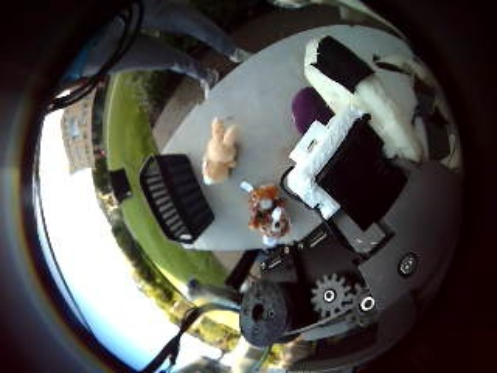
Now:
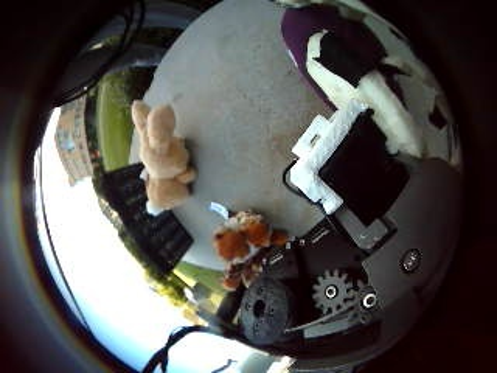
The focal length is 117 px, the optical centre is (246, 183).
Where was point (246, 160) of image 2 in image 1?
[268, 158]
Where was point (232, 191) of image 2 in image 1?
[257, 175]
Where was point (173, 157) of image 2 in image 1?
[231, 151]
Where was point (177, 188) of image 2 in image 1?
[224, 171]
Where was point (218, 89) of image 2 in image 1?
[257, 121]
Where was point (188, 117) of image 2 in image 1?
[237, 131]
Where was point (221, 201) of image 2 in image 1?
[249, 181]
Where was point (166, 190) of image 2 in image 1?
[218, 171]
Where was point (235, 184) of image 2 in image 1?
[260, 170]
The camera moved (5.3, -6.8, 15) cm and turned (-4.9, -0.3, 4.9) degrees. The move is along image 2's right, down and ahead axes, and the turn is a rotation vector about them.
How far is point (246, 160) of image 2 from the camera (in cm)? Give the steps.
Match in image 1: (268, 158)
Lens distortion: small
Without the rotation = (268, 158) rotated by (4.9, 0.3, -4.9) degrees = (266, 145)
Parallax in x = 266 - 246 = 20 px
Pixels from centre = 266 - 246 = 20 px
Depth = (focal length * move right - pixels from centre * move ahead) / parallax = (117 * 5.3 - 20 * 15) / 20 = (620.1 - 300) / 20 = 320.1 / 20 = 16.0 cm
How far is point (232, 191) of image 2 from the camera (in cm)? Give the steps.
Match in image 1: (257, 175)
Lens distortion: small
Without the rotation = (257, 175) rotated by (4.9, 0.3, -4.9) degrees = (257, 164)
Parallax in y = 164 - 191 = -27 px
Pixels from centre = 164 - 183 = -19 px
Depth = (focal length * move down - pixels from centre * move ahead) / parallax = (117 * (-6.8) - (-19) * 15) / (-27) = (-795.6 - (-285)) / (-27) = -510.6 / (-27) = 18.9 cm
